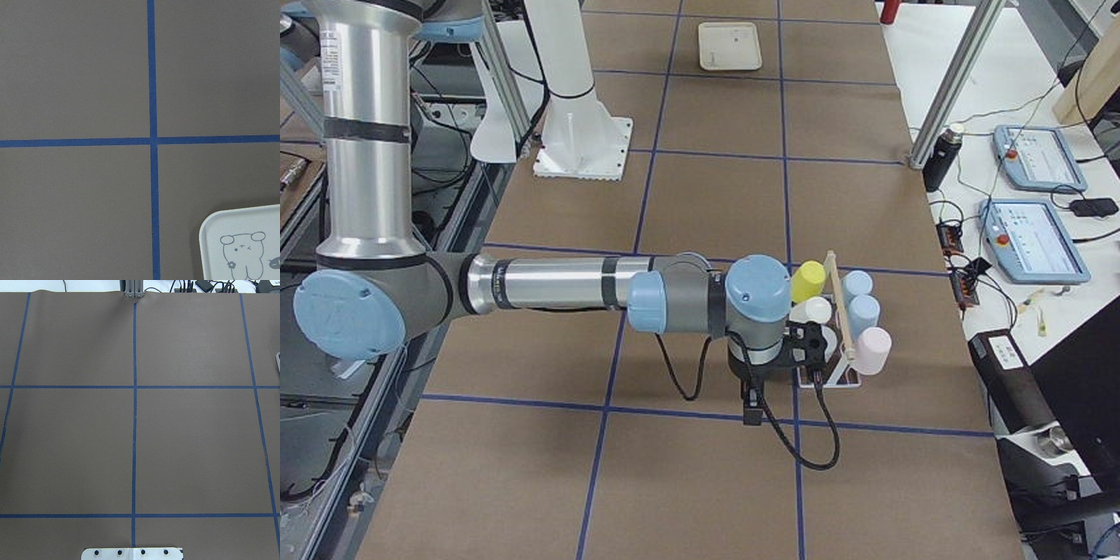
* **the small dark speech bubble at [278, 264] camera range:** 356 mm
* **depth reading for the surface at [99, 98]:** 376 mm
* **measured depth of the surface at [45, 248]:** 366 mm
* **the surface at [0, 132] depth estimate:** 376 mm
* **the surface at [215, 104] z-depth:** 372 mm
